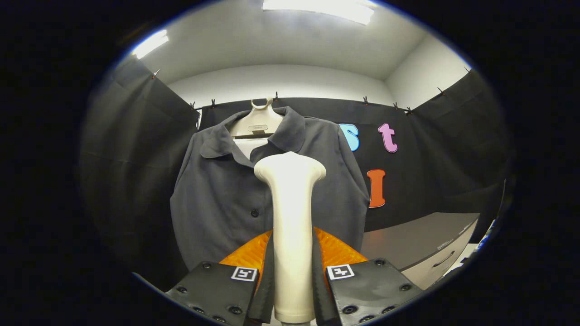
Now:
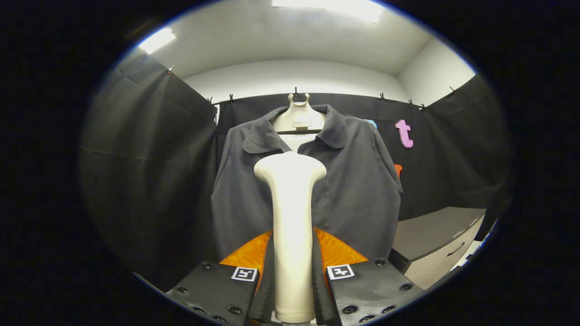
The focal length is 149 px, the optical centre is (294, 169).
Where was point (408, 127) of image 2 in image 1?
[391, 131]
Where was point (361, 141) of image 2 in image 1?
[322, 145]
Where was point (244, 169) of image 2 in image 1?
[200, 173]
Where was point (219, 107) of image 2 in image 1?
[201, 112]
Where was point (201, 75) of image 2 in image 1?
[187, 80]
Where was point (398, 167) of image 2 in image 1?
[380, 172]
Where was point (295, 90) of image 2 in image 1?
[276, 95]
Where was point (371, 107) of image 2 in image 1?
[353, 111]
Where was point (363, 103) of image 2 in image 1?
[344, 107]
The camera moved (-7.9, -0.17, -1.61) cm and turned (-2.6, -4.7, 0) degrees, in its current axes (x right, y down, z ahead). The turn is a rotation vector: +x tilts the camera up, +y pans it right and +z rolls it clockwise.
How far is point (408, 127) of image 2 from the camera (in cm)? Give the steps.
In image 1: (391, 131)
Lens distortion: too large to triangulate
Depth: about 102.2 cm
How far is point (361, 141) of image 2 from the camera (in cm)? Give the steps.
In image 1: (322, 145)
Lens distortion: too large to triangulate
Depth: about 34.4 cm
